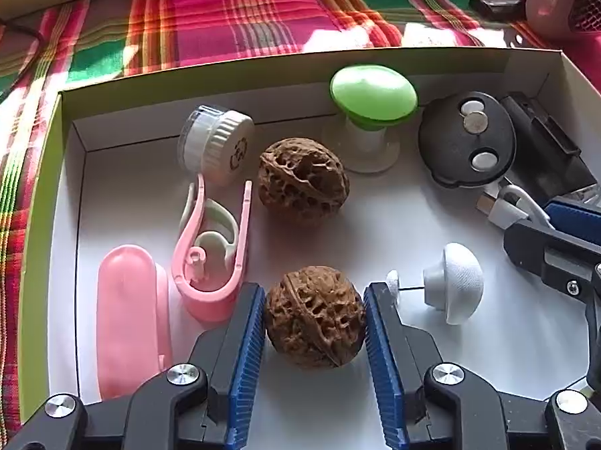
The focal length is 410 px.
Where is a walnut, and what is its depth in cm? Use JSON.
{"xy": [314, 314], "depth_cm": 10.5}
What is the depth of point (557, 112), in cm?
19.4
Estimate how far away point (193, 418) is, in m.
0.070
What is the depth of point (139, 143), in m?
0.163
